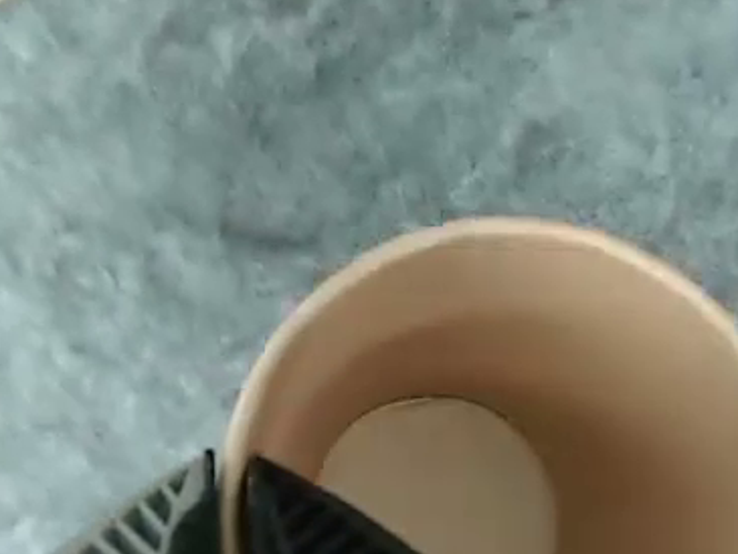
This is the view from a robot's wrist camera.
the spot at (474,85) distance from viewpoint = 19.3 centimeters
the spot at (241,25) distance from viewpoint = 19.8 centimeters
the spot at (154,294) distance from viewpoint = 20.3 centimeters
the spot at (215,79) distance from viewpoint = 19.9 centimeters
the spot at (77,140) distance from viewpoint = 20.3 centimeters
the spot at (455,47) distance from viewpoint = 19.3 centimeters
